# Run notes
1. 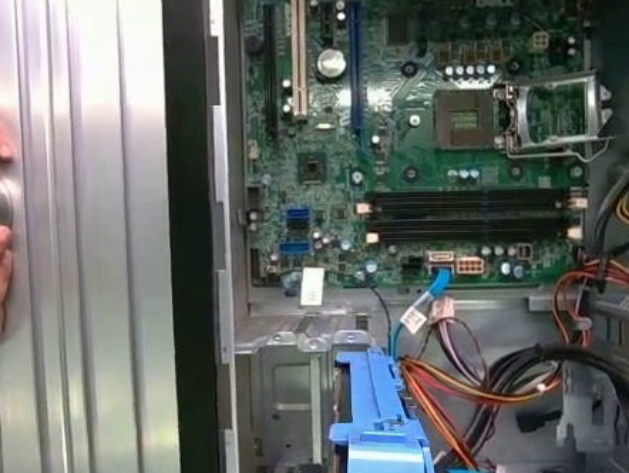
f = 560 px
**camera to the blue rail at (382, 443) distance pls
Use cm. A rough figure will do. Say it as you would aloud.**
twelve centimetres

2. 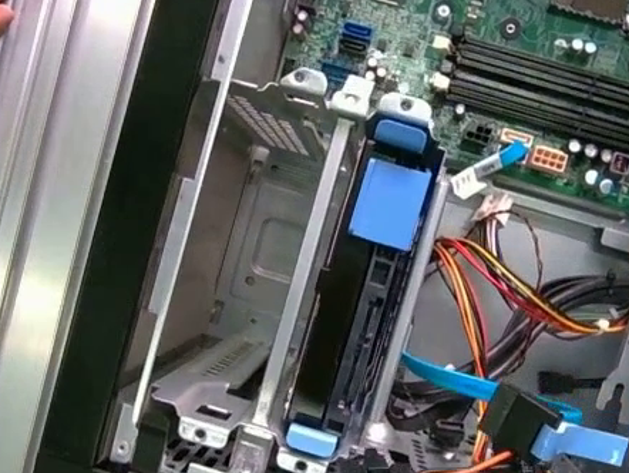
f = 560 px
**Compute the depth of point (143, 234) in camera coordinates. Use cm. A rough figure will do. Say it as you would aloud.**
eighteen centimetres

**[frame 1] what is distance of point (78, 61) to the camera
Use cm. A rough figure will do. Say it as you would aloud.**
forty-five centimetres

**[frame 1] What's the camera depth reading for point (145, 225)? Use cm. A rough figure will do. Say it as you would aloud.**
forty-five centimetres

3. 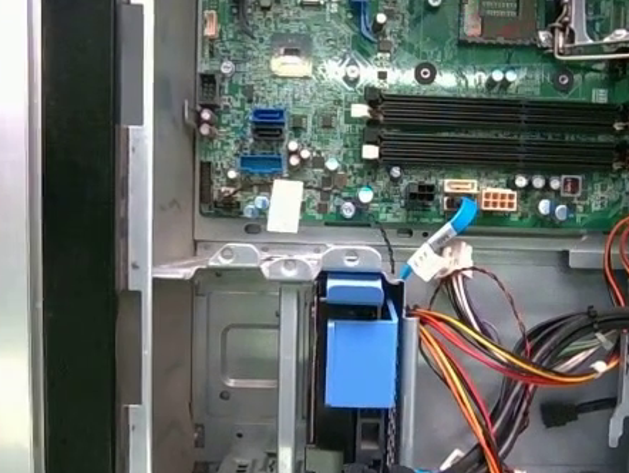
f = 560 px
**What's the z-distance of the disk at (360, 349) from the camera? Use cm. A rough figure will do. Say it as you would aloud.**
sixteen centimetres

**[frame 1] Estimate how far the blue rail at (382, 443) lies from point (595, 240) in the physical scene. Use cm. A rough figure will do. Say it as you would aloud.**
thirty-two centimetres

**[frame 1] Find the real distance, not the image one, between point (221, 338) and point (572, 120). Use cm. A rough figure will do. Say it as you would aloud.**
twenty-nine centimetres

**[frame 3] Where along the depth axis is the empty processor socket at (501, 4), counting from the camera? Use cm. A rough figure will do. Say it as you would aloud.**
thirty centimetres

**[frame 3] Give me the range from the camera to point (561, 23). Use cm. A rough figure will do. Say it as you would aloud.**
thirty centimetres

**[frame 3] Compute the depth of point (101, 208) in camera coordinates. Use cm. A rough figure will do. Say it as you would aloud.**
fifteen centimetres

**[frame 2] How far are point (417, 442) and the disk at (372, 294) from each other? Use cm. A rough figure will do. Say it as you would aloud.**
twelve centimetres

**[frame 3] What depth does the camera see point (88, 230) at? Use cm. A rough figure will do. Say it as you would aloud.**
fifteen centimetres

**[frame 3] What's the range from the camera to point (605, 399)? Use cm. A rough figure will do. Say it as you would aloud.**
thirty-one centimetres

